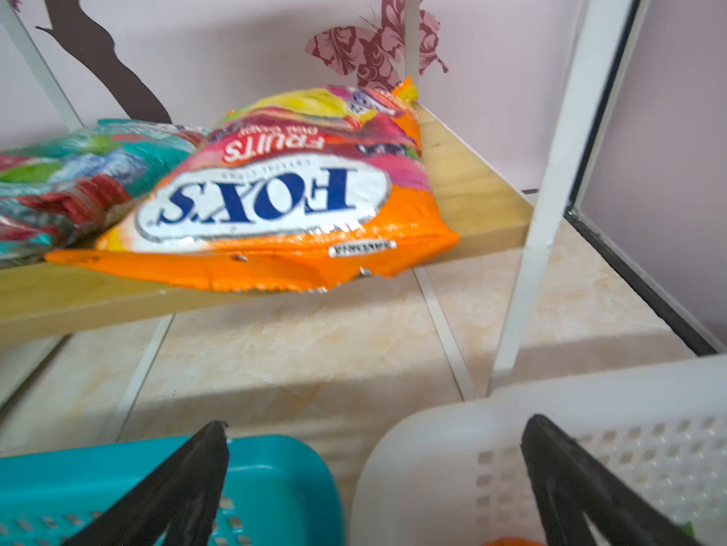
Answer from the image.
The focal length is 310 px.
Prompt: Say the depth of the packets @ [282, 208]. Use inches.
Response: 4.3

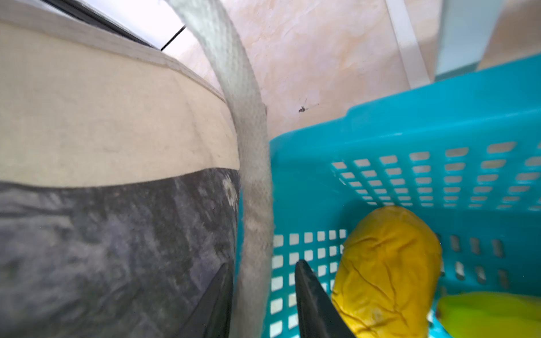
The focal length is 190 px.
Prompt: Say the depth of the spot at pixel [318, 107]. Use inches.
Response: 8.3

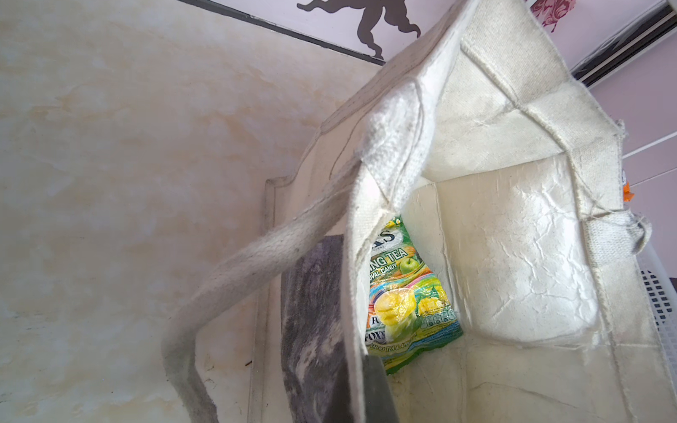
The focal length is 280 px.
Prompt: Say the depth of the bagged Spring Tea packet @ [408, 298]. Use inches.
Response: 11.8

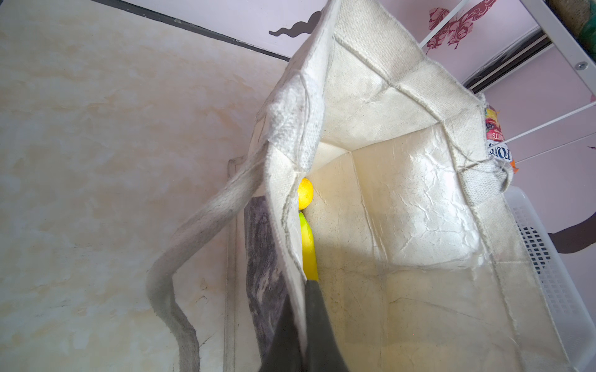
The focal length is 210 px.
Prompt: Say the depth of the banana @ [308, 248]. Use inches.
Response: 13.4

